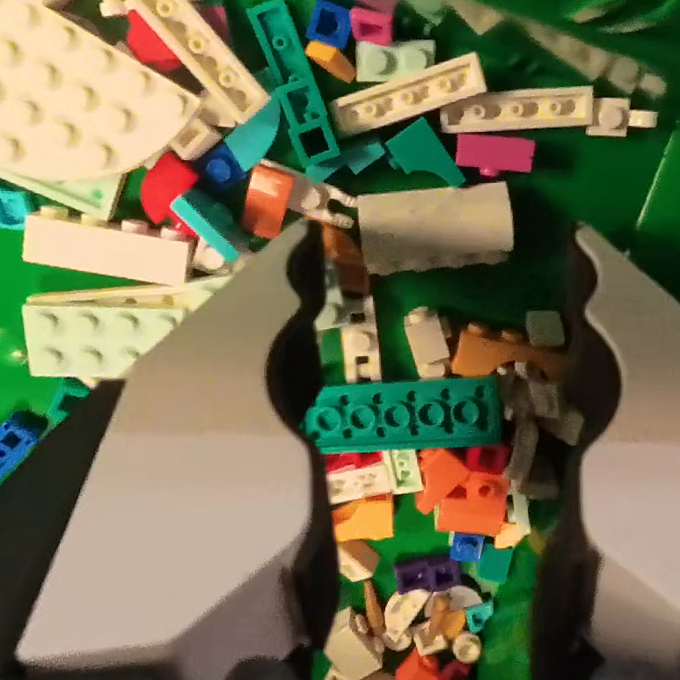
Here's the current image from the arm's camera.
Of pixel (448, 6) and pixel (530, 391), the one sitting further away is pixel (530, 391).
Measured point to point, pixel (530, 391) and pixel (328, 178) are 6.7 cm apart.
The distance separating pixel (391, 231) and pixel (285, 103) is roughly 3.4 cm.
